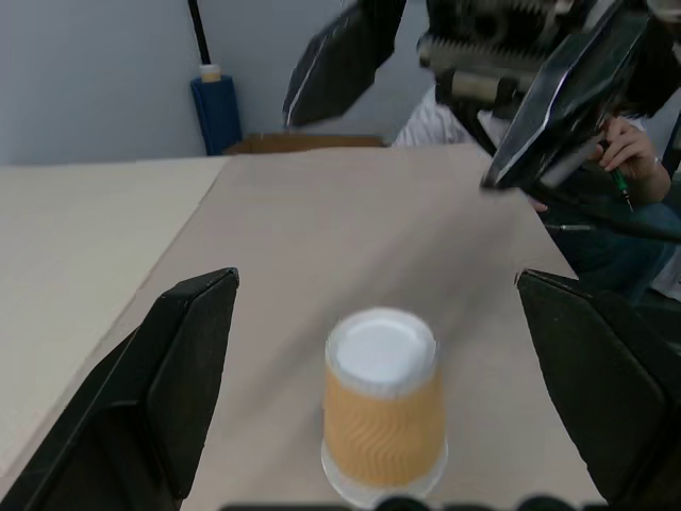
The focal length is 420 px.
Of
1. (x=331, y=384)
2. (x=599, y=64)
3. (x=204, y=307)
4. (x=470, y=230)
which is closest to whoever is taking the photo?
(x=204, y=307)

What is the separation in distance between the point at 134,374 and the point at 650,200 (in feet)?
3.28

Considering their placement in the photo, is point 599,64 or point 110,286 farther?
point 110,286

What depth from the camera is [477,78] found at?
0.15m

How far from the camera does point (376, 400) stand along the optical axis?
179 mm

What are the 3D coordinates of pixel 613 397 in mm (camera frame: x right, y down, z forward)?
(44, 23, 67)

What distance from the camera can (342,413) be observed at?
0.613 ft

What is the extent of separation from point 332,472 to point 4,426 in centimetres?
21.6

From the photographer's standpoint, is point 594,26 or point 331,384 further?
point 331,384

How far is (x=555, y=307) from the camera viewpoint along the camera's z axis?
0.09m

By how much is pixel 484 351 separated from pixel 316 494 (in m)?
0.14

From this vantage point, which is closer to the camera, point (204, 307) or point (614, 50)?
point (204, 307)

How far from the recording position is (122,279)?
15.42 inches

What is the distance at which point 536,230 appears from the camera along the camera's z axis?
407 mm

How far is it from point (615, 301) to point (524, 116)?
1.91 inches

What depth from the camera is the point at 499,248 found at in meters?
0.39

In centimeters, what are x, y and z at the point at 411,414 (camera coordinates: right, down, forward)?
(3.2, 7.2, 19.0)

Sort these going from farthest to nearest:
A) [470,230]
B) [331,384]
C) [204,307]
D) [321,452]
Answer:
1. [470,230]
2. [321,452]
3. [331,384]
4. [204,307]

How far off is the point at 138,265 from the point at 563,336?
1.336ft

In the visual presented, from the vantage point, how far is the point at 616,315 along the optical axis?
7.3cm

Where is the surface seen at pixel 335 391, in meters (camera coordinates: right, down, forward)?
(-0.002, 0.060, 0.184)

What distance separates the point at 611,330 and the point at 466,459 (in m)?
0.18

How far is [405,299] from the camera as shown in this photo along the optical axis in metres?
0.34
